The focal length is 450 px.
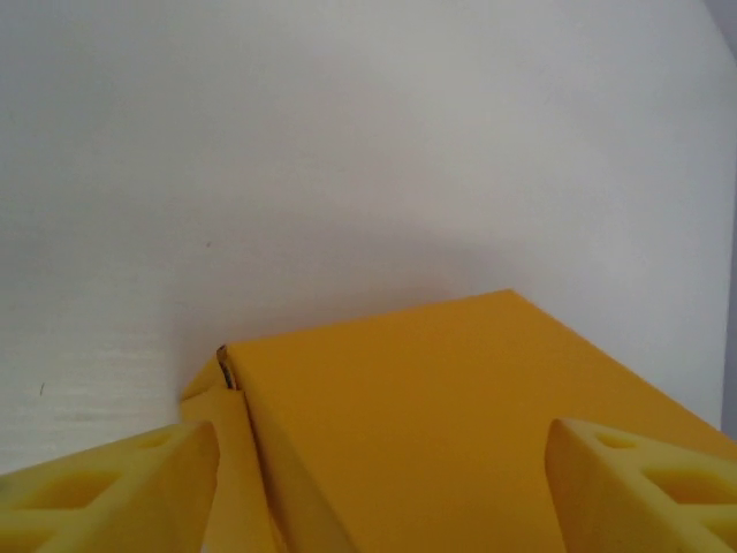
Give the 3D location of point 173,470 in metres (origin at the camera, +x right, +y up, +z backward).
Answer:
(-0.033, -0.033, -0.076)

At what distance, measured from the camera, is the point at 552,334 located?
0.592 feet

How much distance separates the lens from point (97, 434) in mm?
134

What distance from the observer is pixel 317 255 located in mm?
183

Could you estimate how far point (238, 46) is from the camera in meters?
0.16

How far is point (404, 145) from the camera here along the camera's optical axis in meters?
0.21

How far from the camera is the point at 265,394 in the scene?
0.12 meters

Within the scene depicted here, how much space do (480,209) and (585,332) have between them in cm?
15.3

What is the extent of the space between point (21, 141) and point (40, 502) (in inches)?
3.97

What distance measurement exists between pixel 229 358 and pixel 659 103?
467mm

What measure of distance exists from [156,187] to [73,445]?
3.19 inches

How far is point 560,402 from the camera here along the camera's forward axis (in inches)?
5.64

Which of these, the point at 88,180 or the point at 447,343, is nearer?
the point at 88,180

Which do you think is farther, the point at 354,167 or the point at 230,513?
the point at 354,167

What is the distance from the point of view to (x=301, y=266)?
0.585ft

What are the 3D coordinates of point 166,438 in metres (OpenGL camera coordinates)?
(-0.036, -0.030, -0.082)

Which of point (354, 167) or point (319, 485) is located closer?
point (319, 485)

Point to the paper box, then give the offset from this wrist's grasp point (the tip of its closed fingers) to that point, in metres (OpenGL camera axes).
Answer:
(426,403), offset (0.016, -0.002, -0.038)
